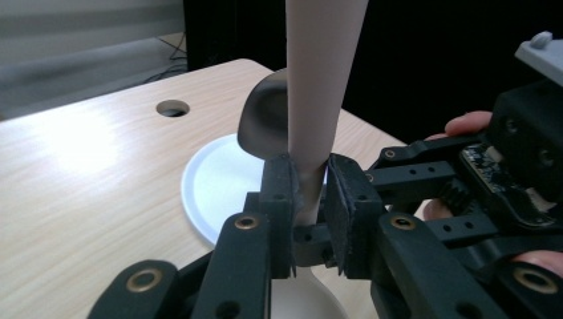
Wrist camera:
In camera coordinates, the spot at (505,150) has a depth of 15.4 cm.
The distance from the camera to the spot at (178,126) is 41.6 cm.
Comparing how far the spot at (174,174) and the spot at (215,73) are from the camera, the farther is the spot at (215,73).
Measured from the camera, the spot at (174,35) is 210.2 cm away.
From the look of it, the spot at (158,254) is 27.1 cm from the camera.
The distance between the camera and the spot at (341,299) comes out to 27.3 cm.
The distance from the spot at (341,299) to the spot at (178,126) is 30.9 cm.
